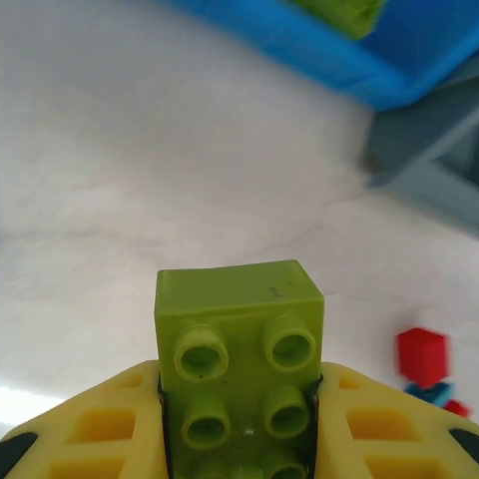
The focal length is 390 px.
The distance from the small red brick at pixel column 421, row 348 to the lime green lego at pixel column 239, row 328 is 31.6cm.
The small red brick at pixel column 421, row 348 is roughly 4.1cm across.
